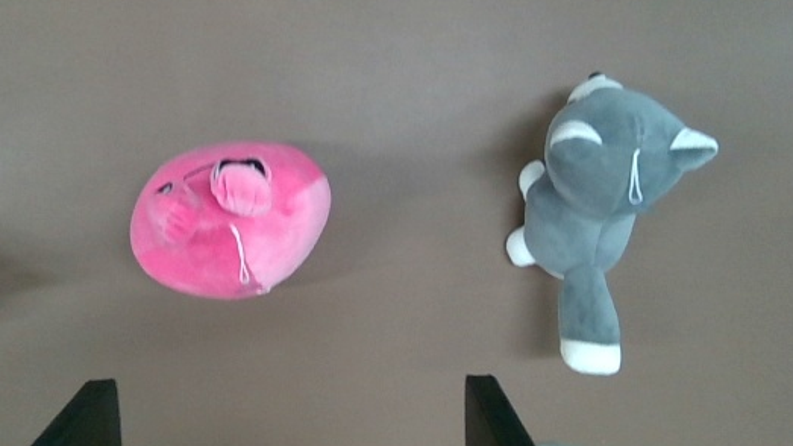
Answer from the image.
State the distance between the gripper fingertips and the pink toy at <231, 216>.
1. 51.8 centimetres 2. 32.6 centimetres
2.
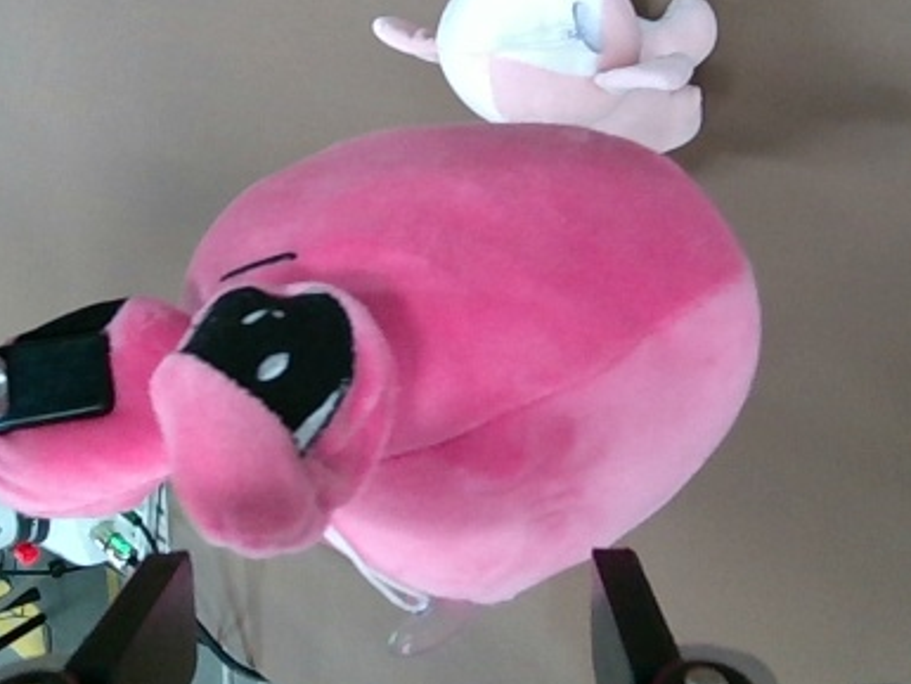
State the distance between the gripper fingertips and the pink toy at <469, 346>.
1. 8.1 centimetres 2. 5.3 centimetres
2.
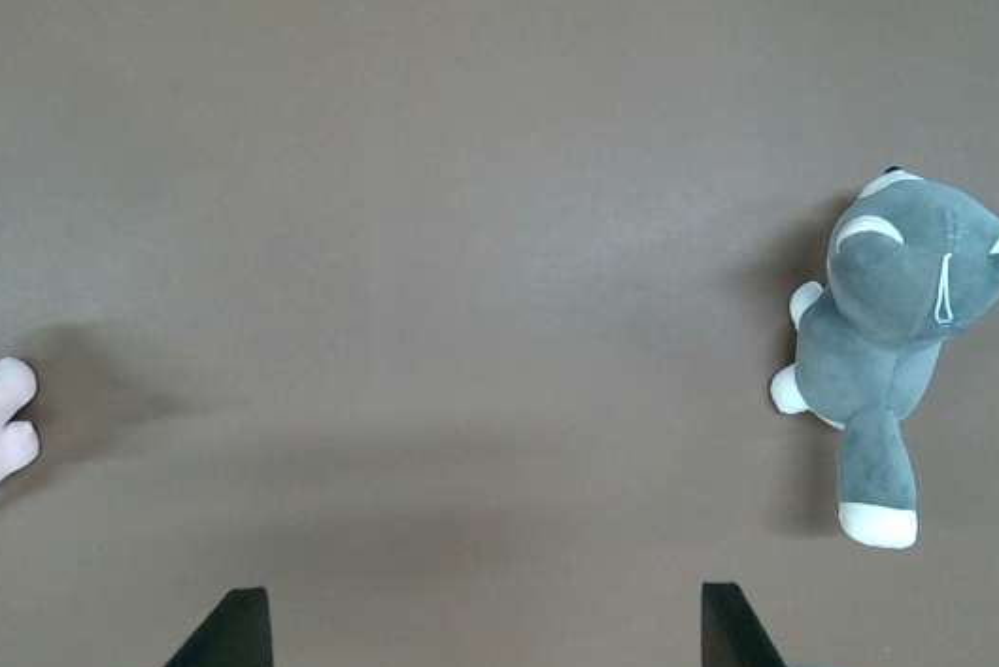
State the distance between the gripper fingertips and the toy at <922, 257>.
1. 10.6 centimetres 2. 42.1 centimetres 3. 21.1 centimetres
2.
